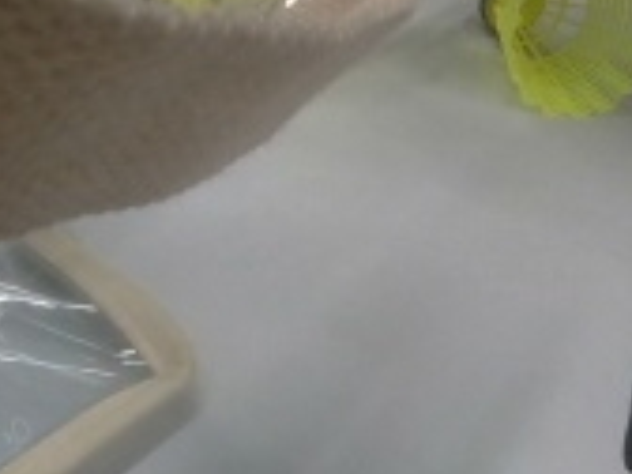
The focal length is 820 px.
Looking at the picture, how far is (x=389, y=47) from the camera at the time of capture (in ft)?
1.106

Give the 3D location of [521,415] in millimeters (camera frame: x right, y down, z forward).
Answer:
(49, 44, 210)

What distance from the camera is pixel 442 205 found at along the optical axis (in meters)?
0.268

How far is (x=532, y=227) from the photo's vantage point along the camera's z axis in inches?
10.68

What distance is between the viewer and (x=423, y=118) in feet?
0.996

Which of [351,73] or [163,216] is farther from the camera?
[351,73]

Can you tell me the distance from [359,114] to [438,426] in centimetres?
13.0

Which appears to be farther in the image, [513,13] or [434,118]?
[513,13]

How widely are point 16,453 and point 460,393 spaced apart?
0.358 ft

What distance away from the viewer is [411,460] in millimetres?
189

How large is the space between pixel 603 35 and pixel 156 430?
0.831ft

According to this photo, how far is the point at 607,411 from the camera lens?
0.219 meters

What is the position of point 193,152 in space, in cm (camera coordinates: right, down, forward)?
(-1.2, -0.8, 8.0)

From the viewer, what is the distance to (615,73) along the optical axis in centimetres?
33.9

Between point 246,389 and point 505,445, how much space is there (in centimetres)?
6.3

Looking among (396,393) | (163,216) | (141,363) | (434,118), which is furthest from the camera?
(434,118)

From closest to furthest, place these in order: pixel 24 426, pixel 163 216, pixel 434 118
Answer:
pixel 24 426
pixel 163 216
pixel 434 118

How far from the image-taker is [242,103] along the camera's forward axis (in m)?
0.079

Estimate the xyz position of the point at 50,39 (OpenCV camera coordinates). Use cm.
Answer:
(-1.7, -1.3, 5.0)

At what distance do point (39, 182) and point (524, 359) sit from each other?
0.595 ft

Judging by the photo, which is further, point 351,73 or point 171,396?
point 351,73

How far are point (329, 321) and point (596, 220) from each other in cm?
11.2

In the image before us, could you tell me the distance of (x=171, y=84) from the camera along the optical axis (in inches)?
2.57
